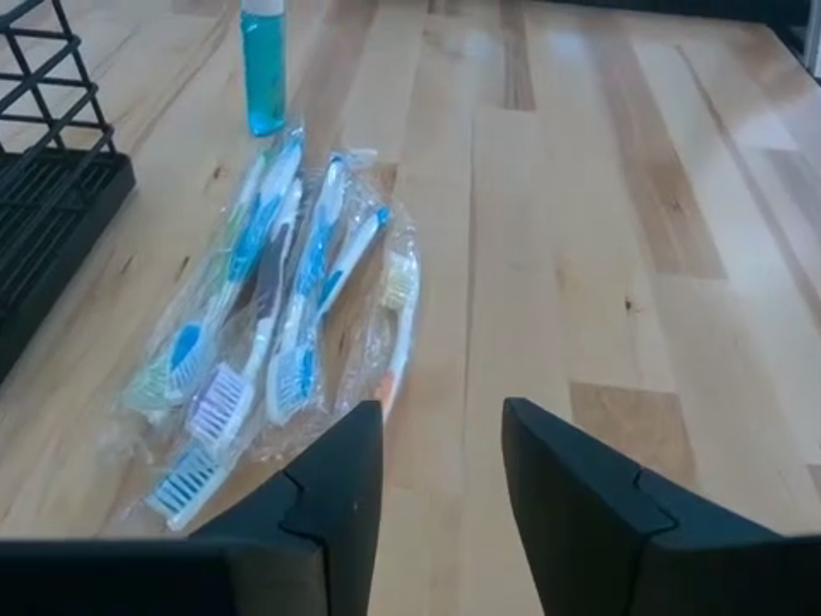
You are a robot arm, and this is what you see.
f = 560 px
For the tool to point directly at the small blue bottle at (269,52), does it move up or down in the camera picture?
up

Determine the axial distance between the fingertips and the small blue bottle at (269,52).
9.6 in

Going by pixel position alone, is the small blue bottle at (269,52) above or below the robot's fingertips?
above

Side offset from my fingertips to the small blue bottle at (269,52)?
left: 3.2 in

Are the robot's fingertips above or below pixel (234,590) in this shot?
above

